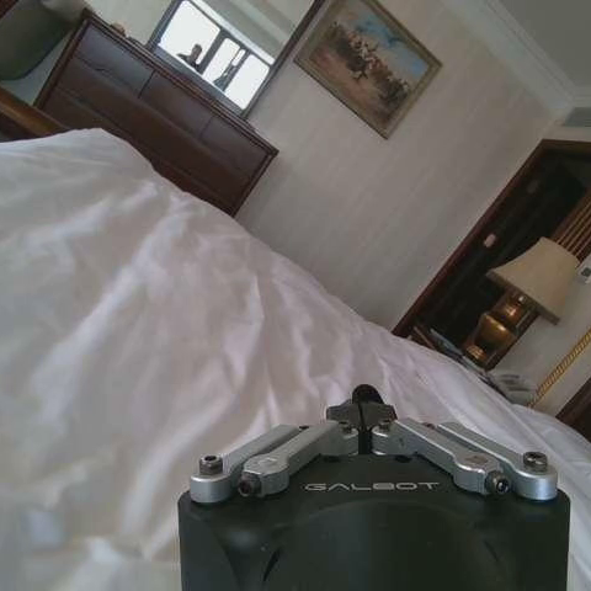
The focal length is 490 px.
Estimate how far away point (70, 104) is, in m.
2.471
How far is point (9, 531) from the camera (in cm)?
24.7
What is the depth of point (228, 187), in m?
2.778
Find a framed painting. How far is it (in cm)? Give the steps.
Position in the image: (360, 52)
Edge pixels: (337, 98), (399, 24)
Span in the image = √((399 - 337)² + (98 - 24)²) = 97 px
Actual span ≈ 60.0 cm
Depth = focal length · actual span / span in the image = 490 · 60.0 / 97 = 303.1 cm
